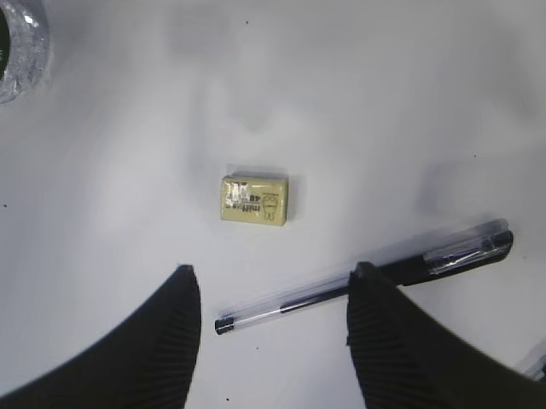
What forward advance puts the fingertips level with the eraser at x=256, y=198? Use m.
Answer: 0.09
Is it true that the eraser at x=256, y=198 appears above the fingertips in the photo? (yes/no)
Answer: yes
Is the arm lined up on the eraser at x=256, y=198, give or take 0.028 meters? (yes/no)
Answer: yes
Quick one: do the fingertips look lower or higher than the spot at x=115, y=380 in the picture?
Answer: higher
